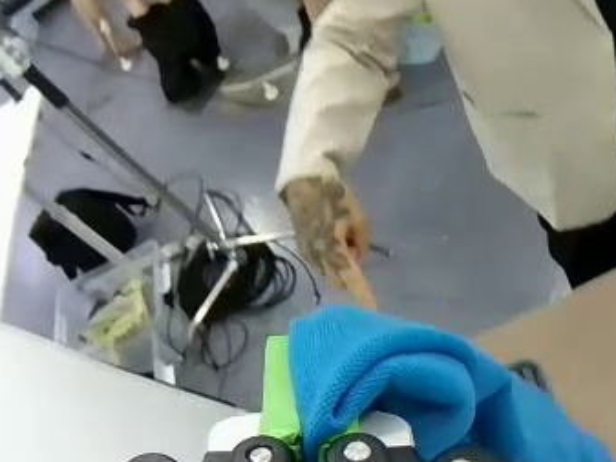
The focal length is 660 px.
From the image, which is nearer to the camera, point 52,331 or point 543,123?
point 543,123

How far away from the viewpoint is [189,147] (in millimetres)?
2902

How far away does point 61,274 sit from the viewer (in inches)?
110.08

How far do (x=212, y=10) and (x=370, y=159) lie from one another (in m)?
1.555

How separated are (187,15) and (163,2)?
122 mm

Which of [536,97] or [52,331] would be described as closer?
[536,97]

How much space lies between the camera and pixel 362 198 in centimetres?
227.2

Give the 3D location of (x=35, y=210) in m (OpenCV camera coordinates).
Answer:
(-1.319, -0.088, 3.034)

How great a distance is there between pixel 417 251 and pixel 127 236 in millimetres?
1292

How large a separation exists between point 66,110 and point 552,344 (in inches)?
52.30

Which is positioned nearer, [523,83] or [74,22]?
[523,83]

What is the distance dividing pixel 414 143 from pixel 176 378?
1171 mm

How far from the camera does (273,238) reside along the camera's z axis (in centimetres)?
226.0

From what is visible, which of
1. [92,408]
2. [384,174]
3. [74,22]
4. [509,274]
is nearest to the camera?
[92,408]

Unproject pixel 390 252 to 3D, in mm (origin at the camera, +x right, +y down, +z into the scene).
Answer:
(261, 71, 2099)

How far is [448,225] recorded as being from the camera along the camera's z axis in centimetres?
203.7

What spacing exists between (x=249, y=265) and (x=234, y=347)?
11.83 inches

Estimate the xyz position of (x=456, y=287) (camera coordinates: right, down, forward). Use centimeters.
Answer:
(43.4, 16.9, 191.5)

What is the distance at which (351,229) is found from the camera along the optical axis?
75.7 cm

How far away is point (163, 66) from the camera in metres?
2.892

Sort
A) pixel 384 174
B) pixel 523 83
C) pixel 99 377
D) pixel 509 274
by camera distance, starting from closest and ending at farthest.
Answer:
pixel 523 83
pixel 99 377
pixel 509 274
pixel 384 174

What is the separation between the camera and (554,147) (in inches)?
32.97

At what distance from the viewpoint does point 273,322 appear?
221.8cm
